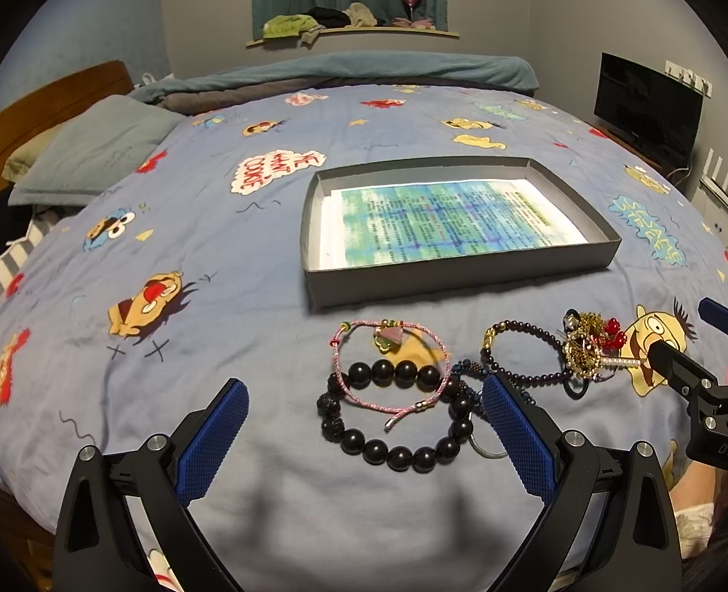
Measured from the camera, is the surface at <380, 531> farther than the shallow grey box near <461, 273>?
No

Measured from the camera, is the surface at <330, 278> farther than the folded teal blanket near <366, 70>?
No

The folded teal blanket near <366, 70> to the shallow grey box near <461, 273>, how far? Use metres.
1.137 m

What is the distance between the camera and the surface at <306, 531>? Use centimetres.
12.5 cm

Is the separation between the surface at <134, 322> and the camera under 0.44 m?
Yes

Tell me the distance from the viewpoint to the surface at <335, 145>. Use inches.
18.3 in

